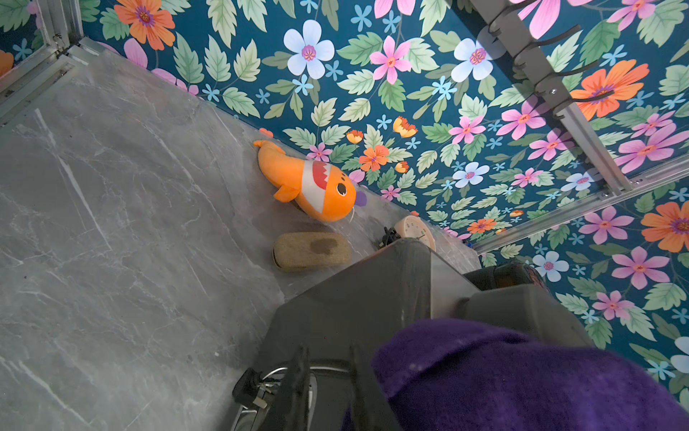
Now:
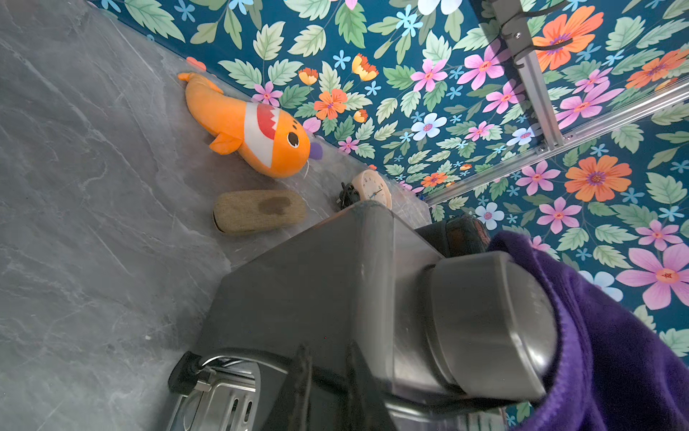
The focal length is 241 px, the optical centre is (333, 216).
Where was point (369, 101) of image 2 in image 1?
[410, 154]
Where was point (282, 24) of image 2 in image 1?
[335, 99]
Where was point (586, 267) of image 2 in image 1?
[687, 332]
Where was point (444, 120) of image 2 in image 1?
[486, 168]
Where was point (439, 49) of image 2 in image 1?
[475, 107]
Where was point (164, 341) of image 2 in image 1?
[228, 360]
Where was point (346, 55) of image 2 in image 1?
[387, 118]
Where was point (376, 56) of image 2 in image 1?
[415, 117]
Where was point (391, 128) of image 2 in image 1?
[432, 177]
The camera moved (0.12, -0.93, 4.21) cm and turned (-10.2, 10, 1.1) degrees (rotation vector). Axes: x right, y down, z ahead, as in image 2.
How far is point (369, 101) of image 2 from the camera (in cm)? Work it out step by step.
Same point in image 1: (410, 154)
Lens distortion: small, but non-square pixels can throw off triangulation
Depth ≈ 54.6 cm
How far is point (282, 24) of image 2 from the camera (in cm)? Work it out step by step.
Same point in image 1: (335, 99)
Lens distortion: small, but non-square pixels can throw off triangulation
Depth ≈ 39.8 cm
